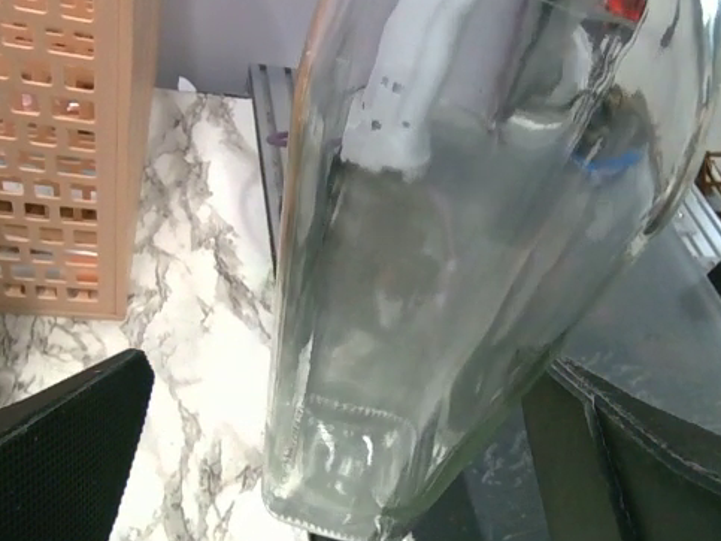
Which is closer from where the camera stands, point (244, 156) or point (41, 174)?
point (41, 174)

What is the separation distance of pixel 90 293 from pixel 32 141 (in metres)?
0.145

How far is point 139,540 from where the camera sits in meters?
0.399

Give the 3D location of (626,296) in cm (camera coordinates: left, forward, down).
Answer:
(-28.5, 69.1, 2.8)

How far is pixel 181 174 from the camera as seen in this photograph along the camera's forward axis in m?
0.617

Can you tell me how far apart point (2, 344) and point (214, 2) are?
0.419 metres

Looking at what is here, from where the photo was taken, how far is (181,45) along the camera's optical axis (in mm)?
717

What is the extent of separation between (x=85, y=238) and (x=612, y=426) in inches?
15.89

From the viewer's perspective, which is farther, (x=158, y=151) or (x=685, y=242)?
(x=685, y=242)

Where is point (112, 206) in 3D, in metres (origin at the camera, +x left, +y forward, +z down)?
(0.157, 0.409, -0.040)

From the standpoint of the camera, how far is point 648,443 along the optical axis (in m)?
0.089

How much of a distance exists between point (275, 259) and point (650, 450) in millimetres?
508

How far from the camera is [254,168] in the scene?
2.137 ft

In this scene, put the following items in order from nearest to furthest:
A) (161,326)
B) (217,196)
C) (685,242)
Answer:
(161,326) → (217,196) → (685,242)

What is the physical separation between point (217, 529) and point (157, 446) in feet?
0.232

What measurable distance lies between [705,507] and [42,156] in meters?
0.386

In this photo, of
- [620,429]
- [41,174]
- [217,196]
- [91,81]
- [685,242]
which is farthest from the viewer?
[685,242]

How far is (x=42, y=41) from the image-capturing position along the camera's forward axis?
320 mm

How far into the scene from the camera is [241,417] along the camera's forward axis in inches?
18.62

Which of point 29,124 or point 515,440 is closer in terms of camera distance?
point 29,124

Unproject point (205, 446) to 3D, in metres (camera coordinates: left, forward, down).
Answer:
(0.109, 0.451, 0.123)

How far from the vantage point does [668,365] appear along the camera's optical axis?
64.1 cm

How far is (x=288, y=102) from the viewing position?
2.407 ft
